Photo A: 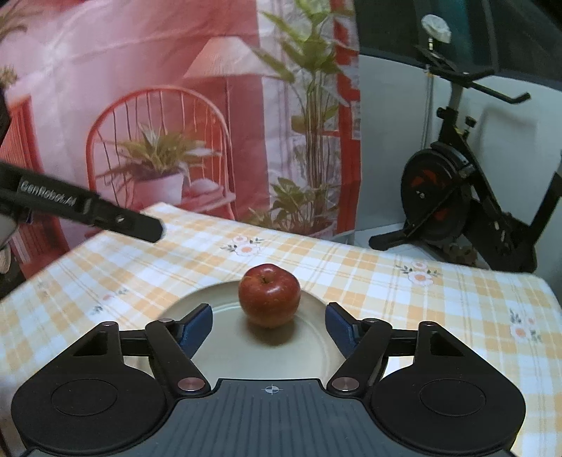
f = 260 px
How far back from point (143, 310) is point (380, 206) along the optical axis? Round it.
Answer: Roughly 45 in
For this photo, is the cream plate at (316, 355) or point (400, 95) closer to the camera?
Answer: The cream plate at (316, 355)
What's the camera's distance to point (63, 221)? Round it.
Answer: Roughly 22 in
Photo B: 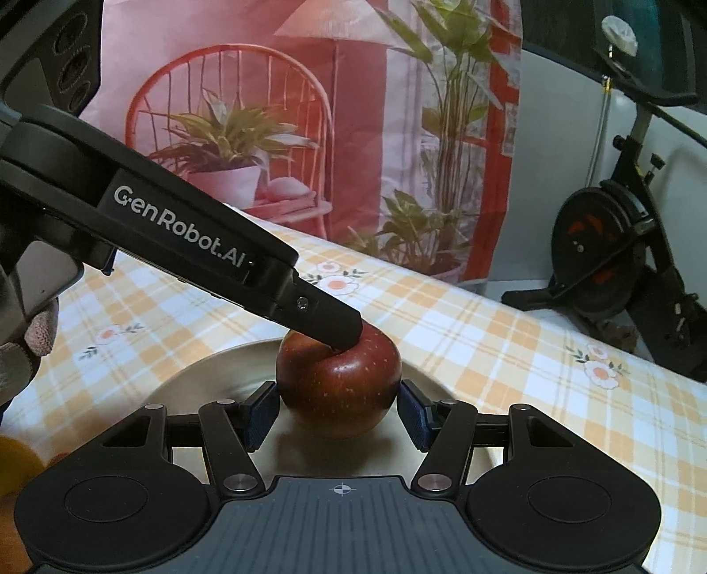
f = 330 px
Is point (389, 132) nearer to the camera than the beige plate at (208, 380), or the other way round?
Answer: The beige plate at (208, 380)
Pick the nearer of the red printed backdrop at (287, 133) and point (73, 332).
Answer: Point (73, 332)
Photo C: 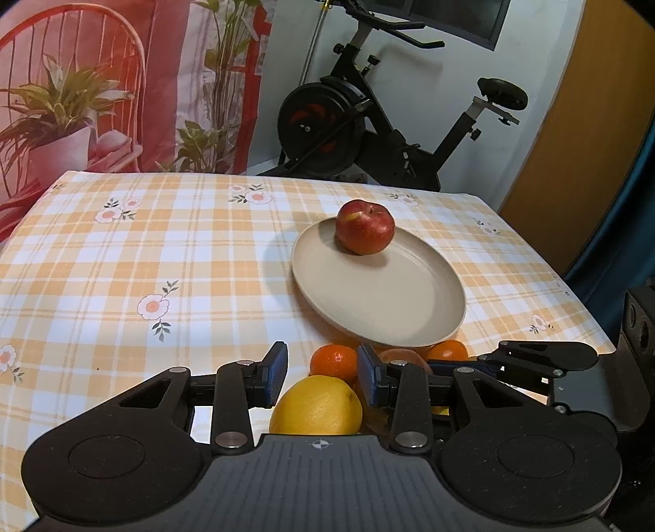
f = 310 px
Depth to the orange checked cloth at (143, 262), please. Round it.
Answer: Roughly 11 in
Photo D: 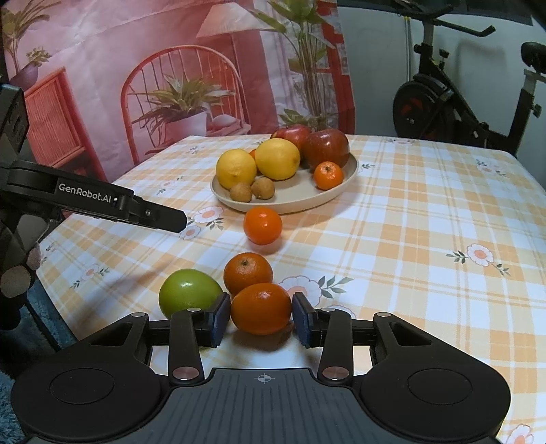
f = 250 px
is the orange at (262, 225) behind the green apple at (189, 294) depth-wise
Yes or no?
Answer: Yes
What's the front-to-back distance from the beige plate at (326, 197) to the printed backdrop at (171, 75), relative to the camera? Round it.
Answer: Roughly 15 in
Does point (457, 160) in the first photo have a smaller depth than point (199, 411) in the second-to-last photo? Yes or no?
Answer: No
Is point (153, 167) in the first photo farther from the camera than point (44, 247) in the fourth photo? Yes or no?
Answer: Yes
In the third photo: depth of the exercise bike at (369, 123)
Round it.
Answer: Roughly 50 in
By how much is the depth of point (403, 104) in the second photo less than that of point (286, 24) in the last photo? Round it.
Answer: 3 in
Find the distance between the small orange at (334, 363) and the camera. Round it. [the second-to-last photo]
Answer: Roughly 8 in
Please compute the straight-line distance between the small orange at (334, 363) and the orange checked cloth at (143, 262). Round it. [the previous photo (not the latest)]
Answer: Roughly 9 in
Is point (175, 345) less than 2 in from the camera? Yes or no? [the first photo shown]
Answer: No
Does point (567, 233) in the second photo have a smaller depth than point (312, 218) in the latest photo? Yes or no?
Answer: No
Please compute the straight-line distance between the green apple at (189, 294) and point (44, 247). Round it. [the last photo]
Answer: Roughly 18 in
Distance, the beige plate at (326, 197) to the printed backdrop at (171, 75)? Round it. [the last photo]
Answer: Roughly 28 in
